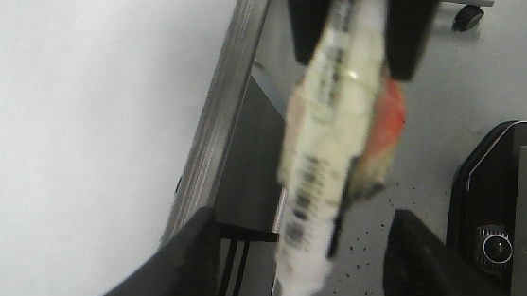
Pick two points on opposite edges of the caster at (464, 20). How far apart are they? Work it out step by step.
True size ≈ 7.8 cm
Edge pixels: (454, 31), (478, 7)
Size in the image = √((478 - 454)² + (31 - 7)²) = 34 px
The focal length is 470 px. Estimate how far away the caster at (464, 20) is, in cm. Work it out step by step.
Distance from the camera = focal length × true size / size in the image = 470 × 7.8 / 34 = 107.8 cm
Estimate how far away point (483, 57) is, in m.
1.11
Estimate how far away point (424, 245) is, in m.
0.09
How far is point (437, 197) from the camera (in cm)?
104.2
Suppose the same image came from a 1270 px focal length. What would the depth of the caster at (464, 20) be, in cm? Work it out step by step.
Distance from the camera = focal length × true size / size in the image = 1270 × 7.8 / 34 = 291.4 cm
